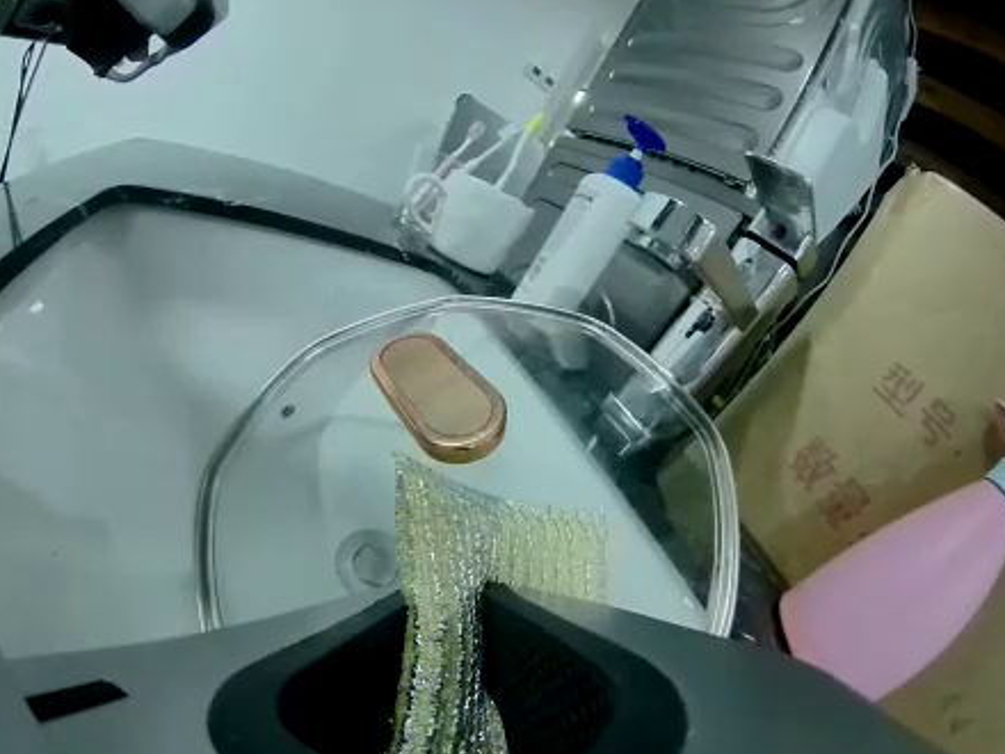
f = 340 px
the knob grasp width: 3.6 centimetres.
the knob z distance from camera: 13.2 centimetres.
